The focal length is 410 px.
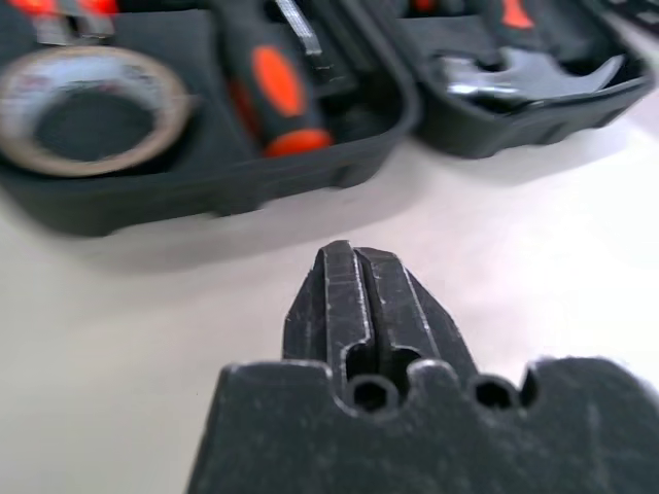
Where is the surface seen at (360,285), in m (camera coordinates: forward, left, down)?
(0.074, -0.007, 0.007)

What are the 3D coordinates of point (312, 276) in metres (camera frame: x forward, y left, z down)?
(0.077, 0.002, 0.006)

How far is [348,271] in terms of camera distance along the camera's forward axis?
7.7 centimetres

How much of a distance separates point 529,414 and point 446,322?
21 millimetres

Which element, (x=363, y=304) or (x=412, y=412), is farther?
(x=363, y=304)

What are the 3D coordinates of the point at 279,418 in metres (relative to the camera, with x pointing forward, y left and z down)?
(0.048, 0.005, 0.021)

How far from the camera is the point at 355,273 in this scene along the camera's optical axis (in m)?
0.08

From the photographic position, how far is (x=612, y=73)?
0.20 metres

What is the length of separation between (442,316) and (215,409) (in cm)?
3.9

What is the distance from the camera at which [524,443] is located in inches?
1.77

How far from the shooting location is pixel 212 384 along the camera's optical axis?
10.3 centimetres

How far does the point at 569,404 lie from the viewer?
48 millimetres

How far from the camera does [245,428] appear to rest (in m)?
0.05

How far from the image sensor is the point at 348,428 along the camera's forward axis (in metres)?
0.05

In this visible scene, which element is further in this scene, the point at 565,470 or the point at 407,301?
the point at 407,301

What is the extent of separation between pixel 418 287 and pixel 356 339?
0.060ft

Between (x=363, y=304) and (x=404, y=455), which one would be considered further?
(x=363, y=304)

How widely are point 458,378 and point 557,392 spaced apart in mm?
13

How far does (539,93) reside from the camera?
18.2 cm
